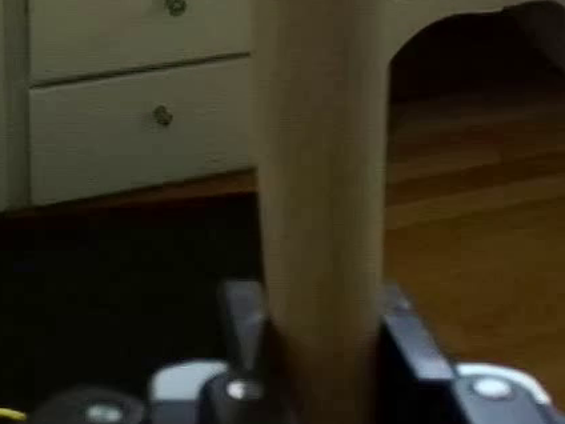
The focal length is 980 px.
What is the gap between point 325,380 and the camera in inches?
5.98

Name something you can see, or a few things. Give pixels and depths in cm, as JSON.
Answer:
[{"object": "wooden spoon", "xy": [320, 54], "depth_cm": 12.3}]

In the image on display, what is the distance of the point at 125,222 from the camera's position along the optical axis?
167.4cm

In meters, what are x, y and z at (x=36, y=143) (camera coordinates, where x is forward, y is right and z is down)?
(1.569, -0.403, -0.114)

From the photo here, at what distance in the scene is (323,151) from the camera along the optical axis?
0.131 meters

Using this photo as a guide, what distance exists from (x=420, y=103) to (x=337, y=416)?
1.961 m

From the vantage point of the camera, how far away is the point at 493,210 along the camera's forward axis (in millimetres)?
1880

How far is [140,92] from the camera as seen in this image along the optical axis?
1587 millimetres

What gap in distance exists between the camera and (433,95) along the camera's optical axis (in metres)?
2.112

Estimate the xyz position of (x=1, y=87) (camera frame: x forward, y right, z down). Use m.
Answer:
(1.465, -0.431, -0.193)

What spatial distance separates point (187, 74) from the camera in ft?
5.257

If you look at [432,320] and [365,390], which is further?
[432,320]

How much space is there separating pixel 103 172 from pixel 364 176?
1.570 m

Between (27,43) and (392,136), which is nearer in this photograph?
(27,43)

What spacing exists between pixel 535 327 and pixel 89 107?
809mm

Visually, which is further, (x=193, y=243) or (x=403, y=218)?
(x=403, y=218)

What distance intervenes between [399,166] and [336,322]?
1.795m

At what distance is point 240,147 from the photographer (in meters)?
1.770
